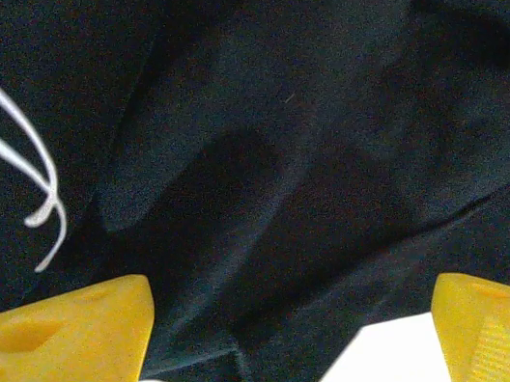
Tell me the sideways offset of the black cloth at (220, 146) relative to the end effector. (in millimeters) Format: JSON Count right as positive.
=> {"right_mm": -26}
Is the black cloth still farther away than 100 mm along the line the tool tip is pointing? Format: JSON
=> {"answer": false}
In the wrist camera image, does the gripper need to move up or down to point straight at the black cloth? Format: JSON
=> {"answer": "up"}
